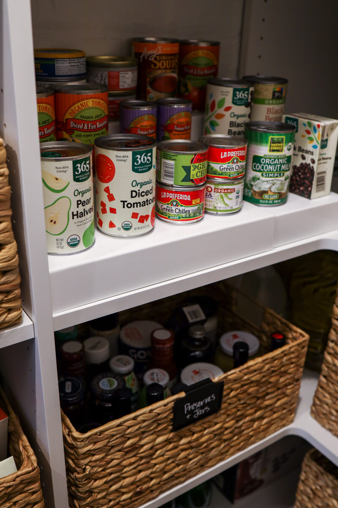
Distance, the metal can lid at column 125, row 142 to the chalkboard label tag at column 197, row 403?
38.0 cm

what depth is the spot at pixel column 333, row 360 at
114.0 cm

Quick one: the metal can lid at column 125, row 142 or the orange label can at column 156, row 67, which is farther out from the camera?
The orange label can

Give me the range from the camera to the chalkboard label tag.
103.1 cm

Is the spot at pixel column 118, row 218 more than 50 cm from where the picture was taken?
Yes

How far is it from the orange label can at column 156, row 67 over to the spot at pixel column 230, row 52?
24.6 cm

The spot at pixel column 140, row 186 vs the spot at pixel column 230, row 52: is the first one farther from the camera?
No

